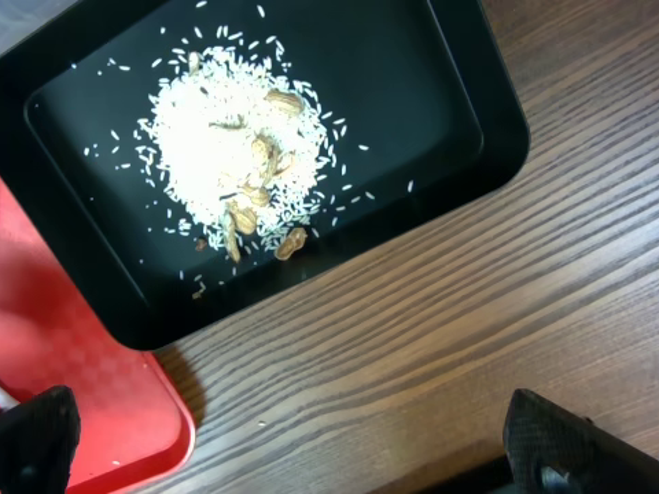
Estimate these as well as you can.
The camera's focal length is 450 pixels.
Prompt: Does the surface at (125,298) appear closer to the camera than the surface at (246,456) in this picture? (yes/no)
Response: Yes

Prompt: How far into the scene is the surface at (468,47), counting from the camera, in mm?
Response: About 242 millimeters

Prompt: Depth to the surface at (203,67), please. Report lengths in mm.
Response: About 258 millimeters

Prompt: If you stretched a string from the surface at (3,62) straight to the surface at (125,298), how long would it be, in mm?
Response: About 155 millimeters

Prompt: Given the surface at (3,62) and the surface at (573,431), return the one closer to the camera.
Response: The surface at (573,431)

